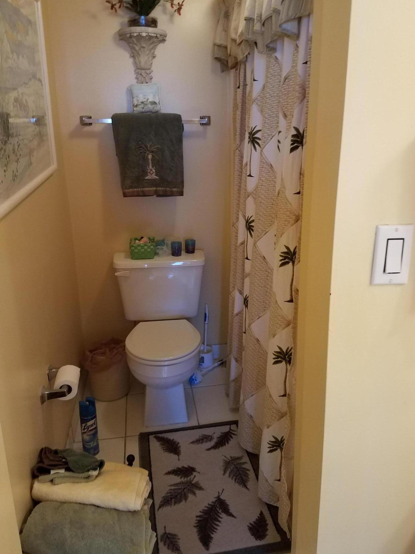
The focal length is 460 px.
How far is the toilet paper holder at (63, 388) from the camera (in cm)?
162.2
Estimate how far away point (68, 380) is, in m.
1.55
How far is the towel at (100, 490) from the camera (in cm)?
130.4
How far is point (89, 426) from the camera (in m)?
1.96
